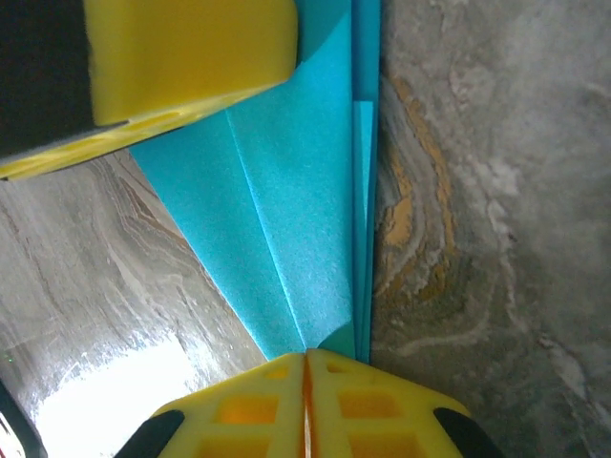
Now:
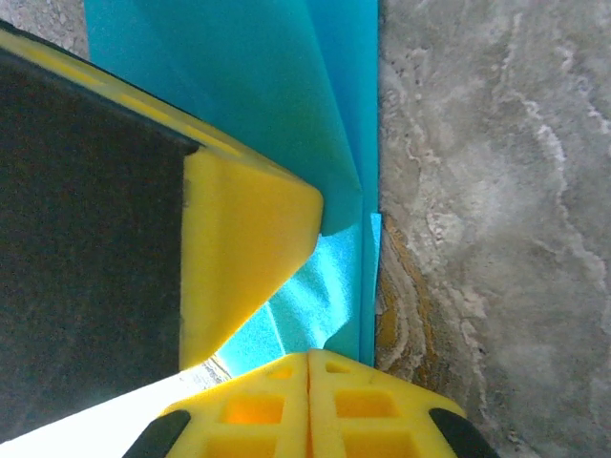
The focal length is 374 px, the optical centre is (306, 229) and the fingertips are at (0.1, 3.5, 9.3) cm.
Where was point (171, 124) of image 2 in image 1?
out of view
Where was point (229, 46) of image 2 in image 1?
out of view
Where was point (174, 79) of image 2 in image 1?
out of view
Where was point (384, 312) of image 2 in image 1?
[397, 202]
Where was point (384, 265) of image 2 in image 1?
[397, 144]
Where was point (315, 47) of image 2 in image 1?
out of view
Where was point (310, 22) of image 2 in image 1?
out of view
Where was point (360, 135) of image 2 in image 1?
out of view
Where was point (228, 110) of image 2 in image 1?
out of view
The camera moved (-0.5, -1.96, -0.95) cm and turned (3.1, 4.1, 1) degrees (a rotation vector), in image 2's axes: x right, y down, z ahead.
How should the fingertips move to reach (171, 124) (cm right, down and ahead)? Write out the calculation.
Same point in image 1: out of view, so can't triangulate
Depth ≈ 5.1 cm
Right of the camera = (x − centre x) × depth ÷ focal length = (171 − 306) × 5.1 ÷ 374 = -1.8 cm
Down from the camera = (y − centre y) × depth ÷ focal length = (124 − 229) × 5.1 ÷ 374 = -1.4 cm
From the fingertips = (right, down, depth) − fingertips = (-1.8, -1.4, 5.1) − (0.1, 3.5, 9.3) = (-1.9, -4.9, -4.2) cm
Between the fingers? no
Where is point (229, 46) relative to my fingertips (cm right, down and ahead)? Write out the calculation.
Same point in image 1: out of view, so can't triangulate
Depth ≈ 8.8 cm
Right of the camera = (x − centre x) × depth ÷ focal length = (229 − 306) × 8.8 ÷ 374 = -1.8 cm
Down from the camera = (y − centre y) × depth ÷ focal length = (46 − 229) × 8.8 ÷ 374 = -4.3 cm
From the fingertips = (right, down, depth) − fingertips = (-1.8, -4.3, 8.8) − (0.1, 3.5, 9.3) = (-1.9, -7.8, -0.5) cm
Between the fingers? no
